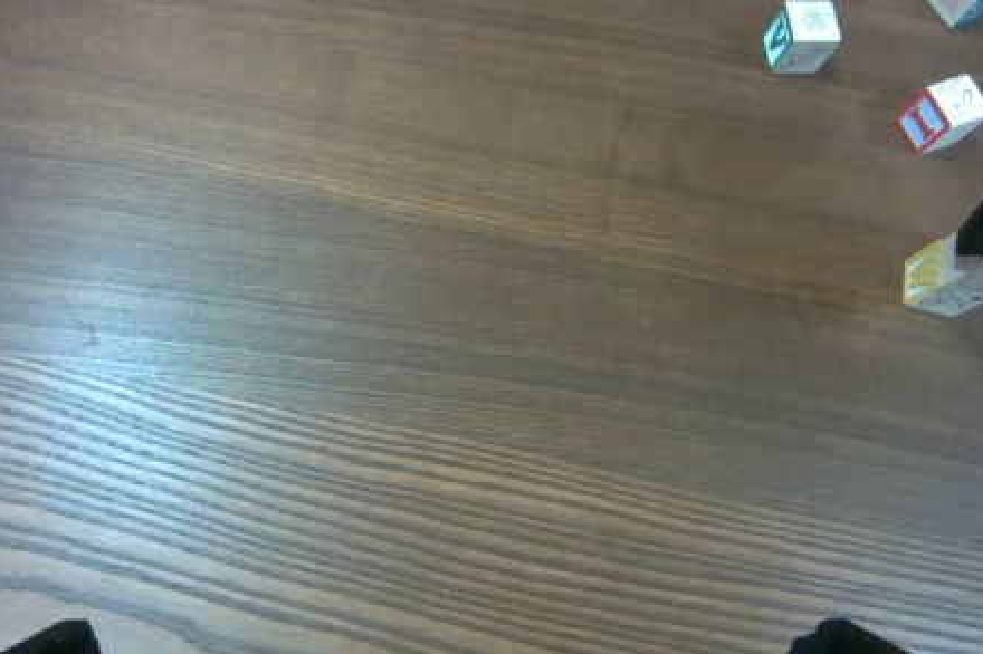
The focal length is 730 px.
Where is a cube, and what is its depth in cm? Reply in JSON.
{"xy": [803, 34], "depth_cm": 42.7}
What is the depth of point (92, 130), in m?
0.404
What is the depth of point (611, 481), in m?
0.377
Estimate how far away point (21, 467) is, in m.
0.353
